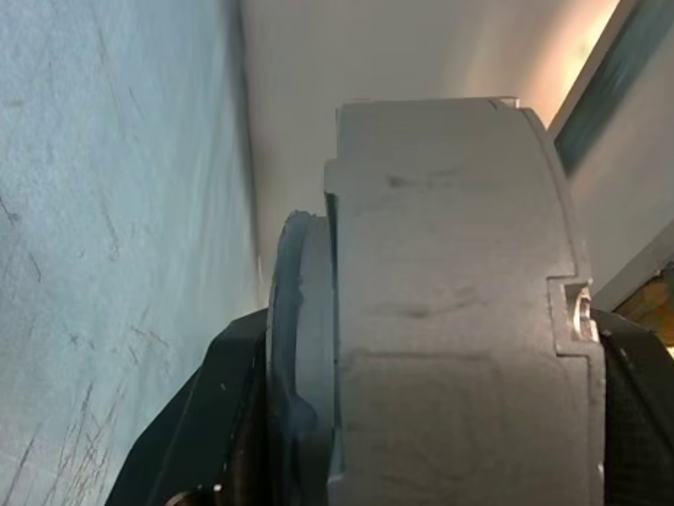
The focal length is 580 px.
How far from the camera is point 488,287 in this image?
0.065m

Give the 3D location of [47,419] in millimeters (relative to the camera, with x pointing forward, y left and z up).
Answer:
(171, 86, -50)

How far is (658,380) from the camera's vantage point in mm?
66

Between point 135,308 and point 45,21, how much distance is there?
0.133 m

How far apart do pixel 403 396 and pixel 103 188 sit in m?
0.188

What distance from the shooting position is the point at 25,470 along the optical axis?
6.19 inches

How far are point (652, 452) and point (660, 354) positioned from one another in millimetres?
15

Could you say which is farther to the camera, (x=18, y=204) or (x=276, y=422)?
(x=18, y=204)

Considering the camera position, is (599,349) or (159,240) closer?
(599,349)

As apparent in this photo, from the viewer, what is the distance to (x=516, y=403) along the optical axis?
61mm

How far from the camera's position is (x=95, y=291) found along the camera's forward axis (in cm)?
21.0

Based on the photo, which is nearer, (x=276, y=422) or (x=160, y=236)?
(x=276, y=422)

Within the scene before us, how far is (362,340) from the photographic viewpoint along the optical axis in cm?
6.3

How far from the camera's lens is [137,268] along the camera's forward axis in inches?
10.46

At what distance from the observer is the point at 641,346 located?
2.85 inches

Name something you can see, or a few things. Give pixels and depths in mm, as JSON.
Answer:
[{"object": "lid", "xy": [294, 393], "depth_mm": 70}]

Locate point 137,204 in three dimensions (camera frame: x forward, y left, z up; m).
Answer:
(0.265, 0.091, 0.022)
